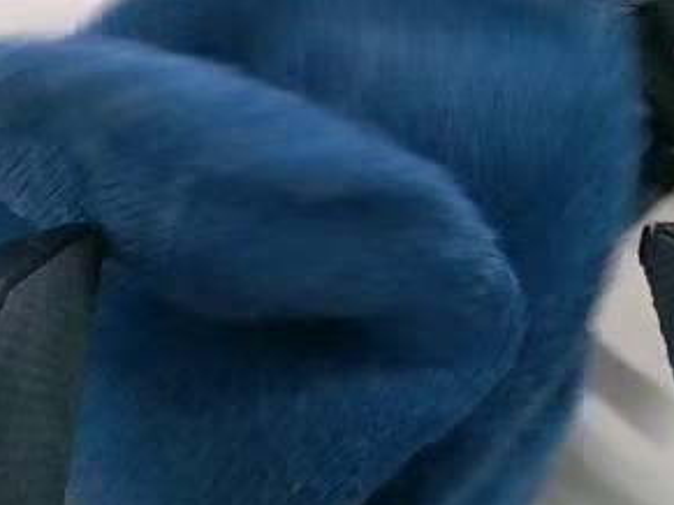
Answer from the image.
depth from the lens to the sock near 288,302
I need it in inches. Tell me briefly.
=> Estimated at 3.9 inches.
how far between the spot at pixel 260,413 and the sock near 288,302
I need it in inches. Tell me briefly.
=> approx 0.5 inches
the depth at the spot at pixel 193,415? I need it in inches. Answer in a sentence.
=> That's 4.2 inches.
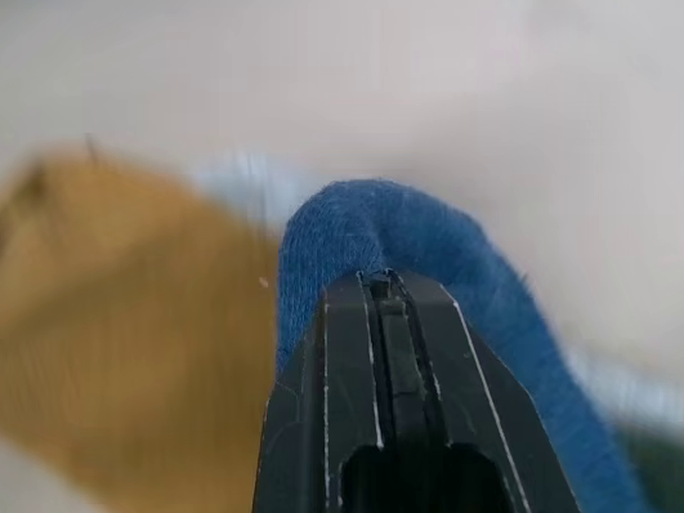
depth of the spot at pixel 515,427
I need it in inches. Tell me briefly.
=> Estimated at 2.4 inches.
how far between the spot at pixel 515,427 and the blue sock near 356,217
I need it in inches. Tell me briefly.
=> approx 2.2 inches
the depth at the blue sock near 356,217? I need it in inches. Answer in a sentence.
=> That's 4.1 inches.
